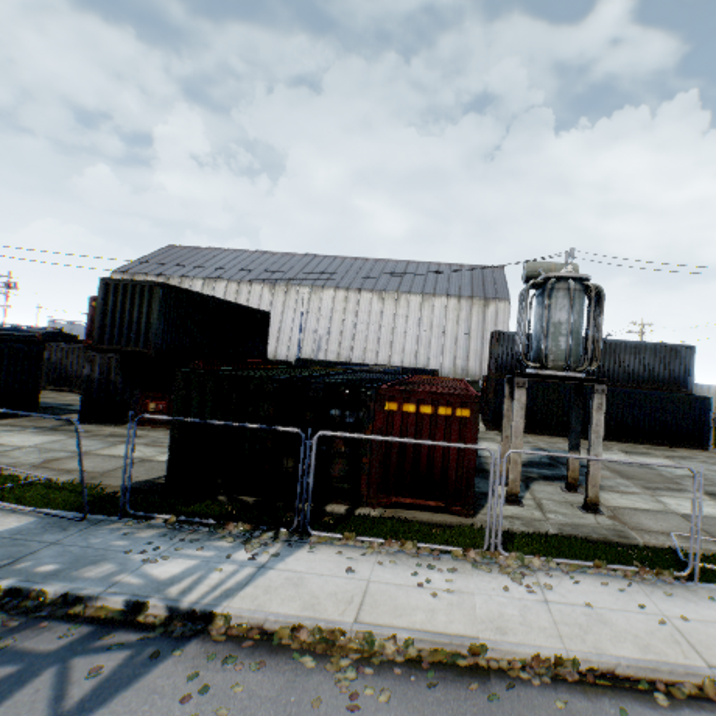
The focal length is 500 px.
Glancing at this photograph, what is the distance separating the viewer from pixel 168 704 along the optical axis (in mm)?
5853

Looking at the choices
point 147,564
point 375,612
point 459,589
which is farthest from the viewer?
point 147,564

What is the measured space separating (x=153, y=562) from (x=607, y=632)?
7.23m

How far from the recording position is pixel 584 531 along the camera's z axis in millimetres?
11537

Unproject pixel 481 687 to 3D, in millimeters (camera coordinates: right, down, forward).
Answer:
(1571, 4060, 6191)

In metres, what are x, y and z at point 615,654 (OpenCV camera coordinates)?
(3.53, 4.02, 6.58)

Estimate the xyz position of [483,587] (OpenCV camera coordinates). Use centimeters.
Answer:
(218, 389, 844)

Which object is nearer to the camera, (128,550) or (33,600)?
(33,600)

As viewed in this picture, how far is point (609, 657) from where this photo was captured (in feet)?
21.3

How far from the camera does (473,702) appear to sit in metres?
5.91

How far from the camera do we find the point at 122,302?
2082cm

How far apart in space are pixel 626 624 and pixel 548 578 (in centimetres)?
166

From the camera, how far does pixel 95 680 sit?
6228mm

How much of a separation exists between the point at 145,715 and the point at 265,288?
184 feet

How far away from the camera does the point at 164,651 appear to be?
6.82 metres

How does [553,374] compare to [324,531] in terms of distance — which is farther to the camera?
[553,374]

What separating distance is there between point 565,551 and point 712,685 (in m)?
4.11

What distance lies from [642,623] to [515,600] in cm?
190

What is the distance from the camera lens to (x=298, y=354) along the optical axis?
5343 cm

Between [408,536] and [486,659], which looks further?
[408,536]

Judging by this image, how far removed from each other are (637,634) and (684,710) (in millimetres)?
1317

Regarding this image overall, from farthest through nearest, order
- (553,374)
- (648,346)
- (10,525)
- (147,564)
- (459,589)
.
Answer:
(648,346), (553,374), (10,525), (147,564), (459,589)

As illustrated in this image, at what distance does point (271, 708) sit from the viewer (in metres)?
5.79
